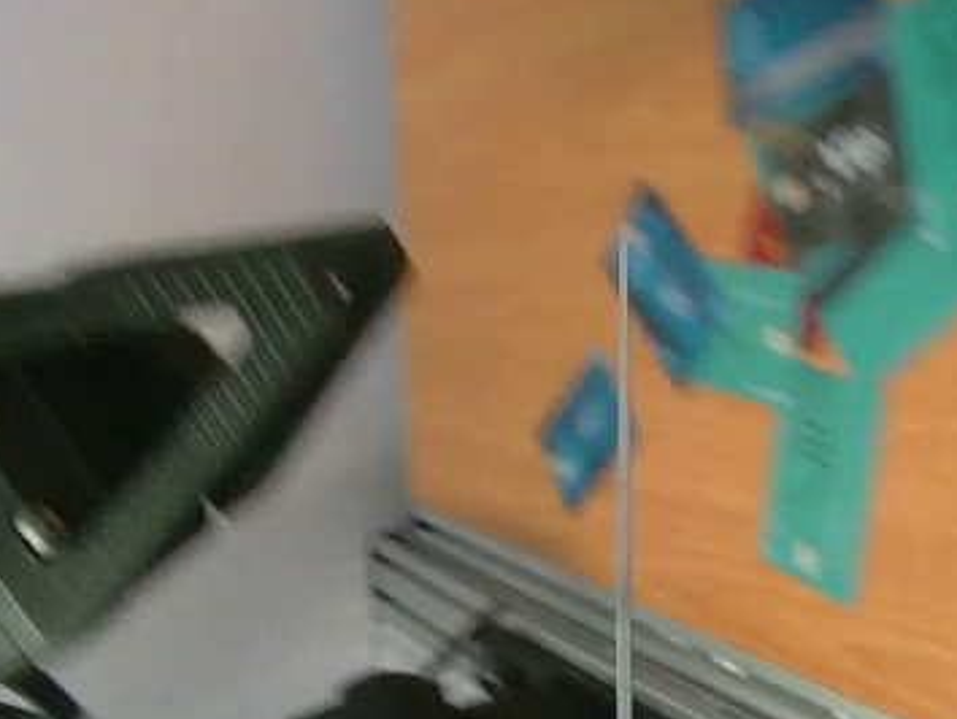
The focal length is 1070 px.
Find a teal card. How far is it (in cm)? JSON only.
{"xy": [828, 431], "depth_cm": 39.9}
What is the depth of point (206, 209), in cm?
72.7
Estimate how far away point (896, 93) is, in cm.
35.1
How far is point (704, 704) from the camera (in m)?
0.48
